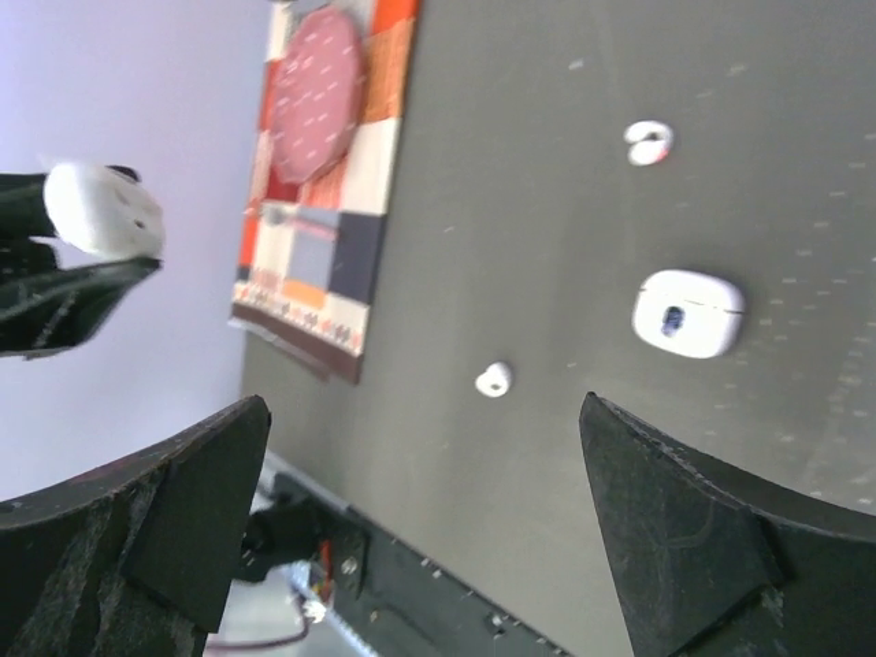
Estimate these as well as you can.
**How far should the end effector advance along its axis to be level with the white oval plastic charging case at (689,311)?**
0.112 m

**Could you tell me how far to the left or right the white oval plastic charging case at (689,311) is from the fingers?**
0.139 m to the right

